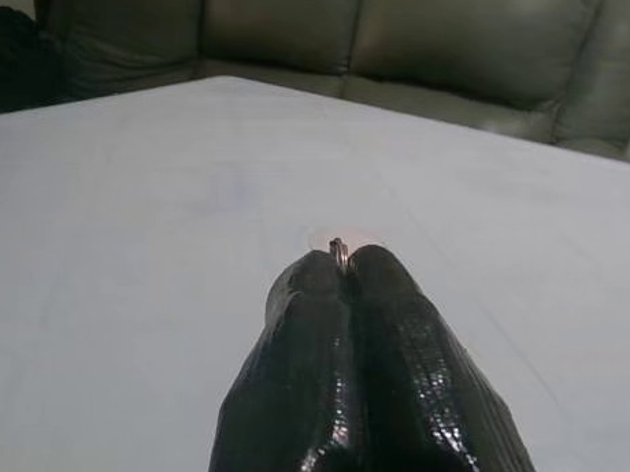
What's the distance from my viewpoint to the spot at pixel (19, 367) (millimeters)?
approximately 211 millimeters
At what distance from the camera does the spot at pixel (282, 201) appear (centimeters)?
approximately 39.5 centimeters
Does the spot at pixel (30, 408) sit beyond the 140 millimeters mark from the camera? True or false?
true
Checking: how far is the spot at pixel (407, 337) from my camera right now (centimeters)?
approximately 6.8 centimeters
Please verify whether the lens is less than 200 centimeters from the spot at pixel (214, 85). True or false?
true
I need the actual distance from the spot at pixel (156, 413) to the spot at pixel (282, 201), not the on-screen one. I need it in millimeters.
approximately 218 millimeters
